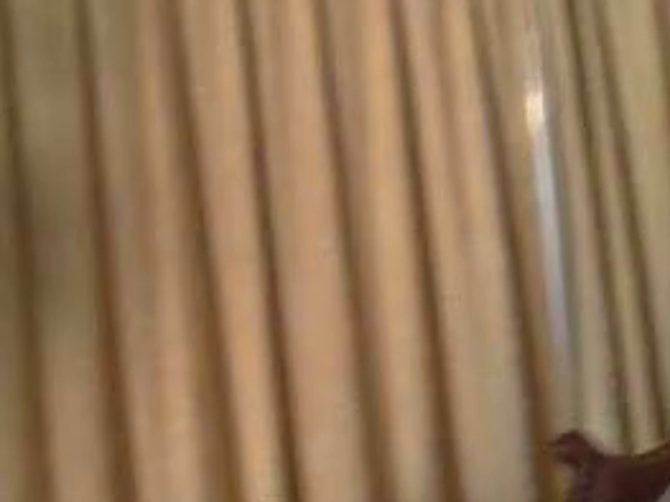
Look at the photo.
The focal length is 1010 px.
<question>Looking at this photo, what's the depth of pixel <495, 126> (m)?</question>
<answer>around 2.259 metres</answer>
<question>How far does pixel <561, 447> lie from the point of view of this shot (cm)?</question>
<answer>around 168.0 centimetres</answer>
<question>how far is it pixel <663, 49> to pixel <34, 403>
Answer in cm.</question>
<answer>around 162.1 centimetres</answer>
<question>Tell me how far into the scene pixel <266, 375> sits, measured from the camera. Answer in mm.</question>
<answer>around 2171 millimetres</answer>
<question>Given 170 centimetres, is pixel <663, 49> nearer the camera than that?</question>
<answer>nope</answer>
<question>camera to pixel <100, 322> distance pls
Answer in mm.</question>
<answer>around 2170 millimetres</answer>
